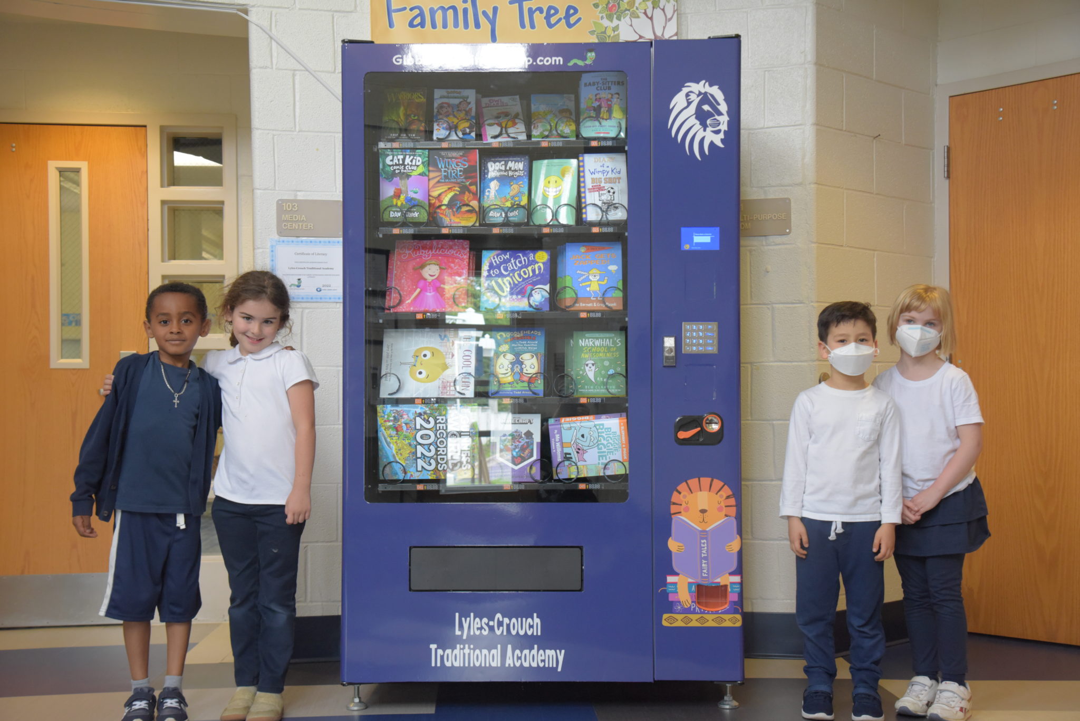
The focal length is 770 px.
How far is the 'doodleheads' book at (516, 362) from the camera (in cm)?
256.6
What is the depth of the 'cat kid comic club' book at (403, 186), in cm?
254.9
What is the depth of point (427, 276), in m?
2.596
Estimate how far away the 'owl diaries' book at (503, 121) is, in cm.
263.7
